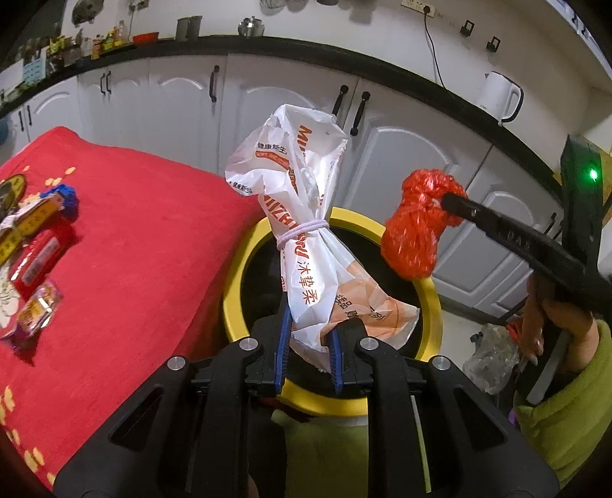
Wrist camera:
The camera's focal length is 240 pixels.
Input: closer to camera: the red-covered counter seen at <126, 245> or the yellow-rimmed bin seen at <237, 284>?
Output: the red-covered counter
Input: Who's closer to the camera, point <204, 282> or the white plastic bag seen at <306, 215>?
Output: the white plastic bag seen at <306, 215>
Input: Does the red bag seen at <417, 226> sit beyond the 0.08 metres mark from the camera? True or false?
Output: true
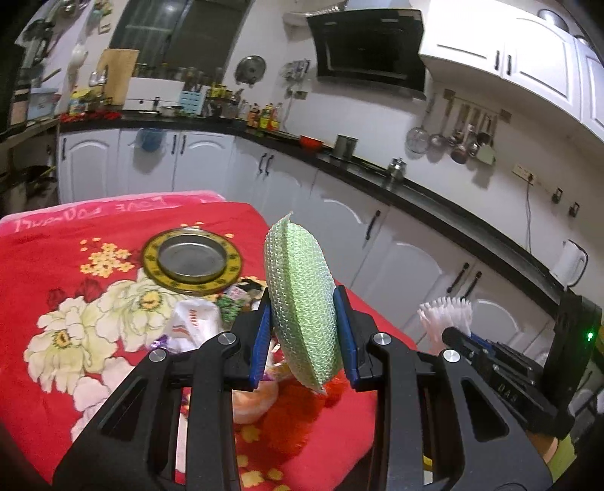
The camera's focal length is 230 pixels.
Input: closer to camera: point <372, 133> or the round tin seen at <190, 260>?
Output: the round tin seen at <190, 260>
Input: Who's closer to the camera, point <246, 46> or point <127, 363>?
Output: point <127, 363>
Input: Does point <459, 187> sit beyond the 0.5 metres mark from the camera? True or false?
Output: true
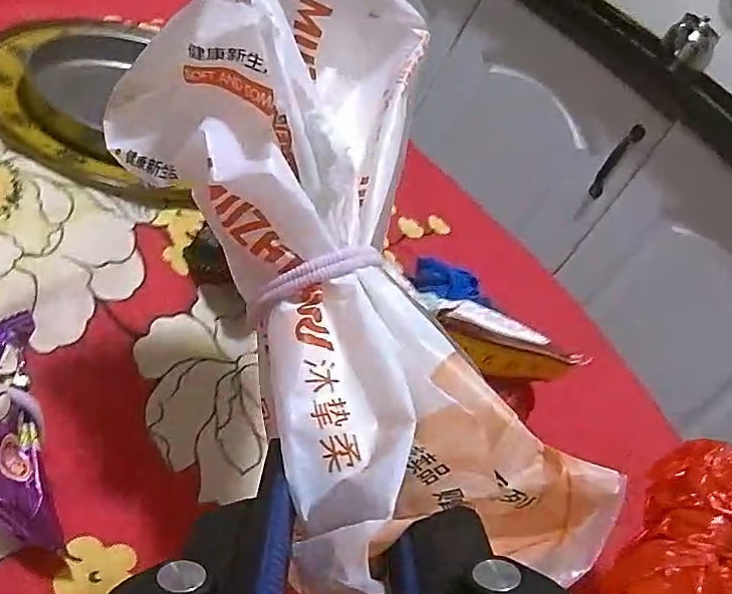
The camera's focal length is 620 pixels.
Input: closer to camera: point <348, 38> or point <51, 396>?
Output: point <348, 38>
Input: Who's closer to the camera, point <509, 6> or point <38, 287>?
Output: point <38, 287>
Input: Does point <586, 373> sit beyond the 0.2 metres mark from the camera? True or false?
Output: true
